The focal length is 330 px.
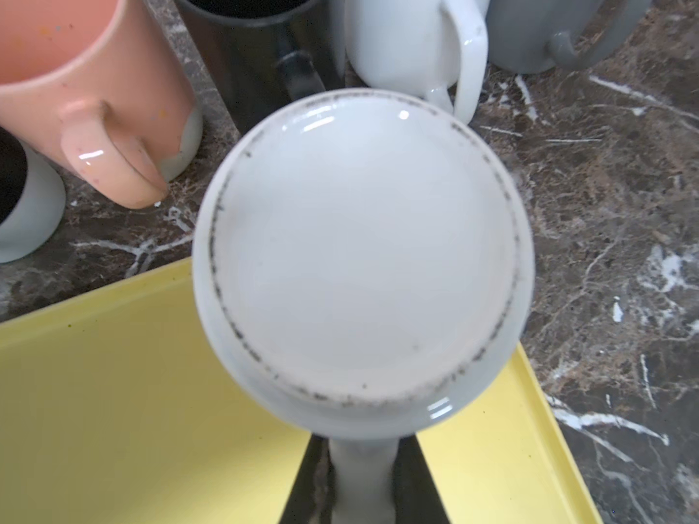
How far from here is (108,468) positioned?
0.178 meters

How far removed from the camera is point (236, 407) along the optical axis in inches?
7.25

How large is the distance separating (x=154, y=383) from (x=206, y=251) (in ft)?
0.512

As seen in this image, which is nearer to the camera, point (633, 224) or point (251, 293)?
point (251, 293)

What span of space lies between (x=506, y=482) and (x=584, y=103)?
0.245 m

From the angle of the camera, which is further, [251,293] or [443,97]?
[443,97]

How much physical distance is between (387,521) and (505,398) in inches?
5.80

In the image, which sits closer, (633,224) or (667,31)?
(633,224)

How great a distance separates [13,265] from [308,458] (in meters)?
0.247

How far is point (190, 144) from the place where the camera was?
208mm

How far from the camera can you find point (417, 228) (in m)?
0.075

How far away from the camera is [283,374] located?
6.5cm

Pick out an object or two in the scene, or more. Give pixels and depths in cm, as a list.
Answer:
- yellow tray (47, 420): 18.4 cm
- white mug (362, 247): 7.5 cm

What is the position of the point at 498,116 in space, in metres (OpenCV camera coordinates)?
(0.108, -0.099, 0.233)

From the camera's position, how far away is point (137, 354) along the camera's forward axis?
19.2 centimetres

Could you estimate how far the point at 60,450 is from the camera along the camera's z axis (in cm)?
18.0

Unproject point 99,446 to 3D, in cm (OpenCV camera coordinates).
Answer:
(-13.4, 9.2, 18.1)

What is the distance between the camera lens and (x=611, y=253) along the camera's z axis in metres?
0.205
